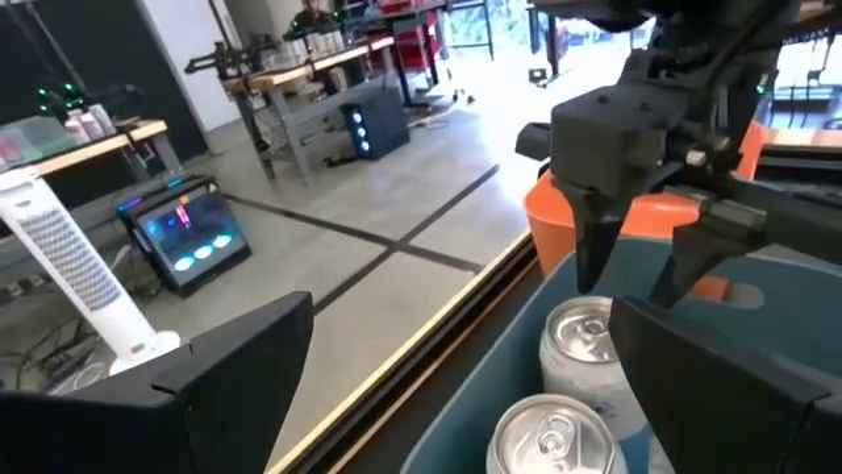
If the photo were rotated a quarter turn counterclockwise, would the blue bin at (x=799, y=289) end up nearer the bottom or top? Answer in JSON. -> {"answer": "top"}
To get the blue bin at (x=799, y=289) centred in the shot as soon as possible, should the camera turn right or left? Answer in JSON. -> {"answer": "right"}
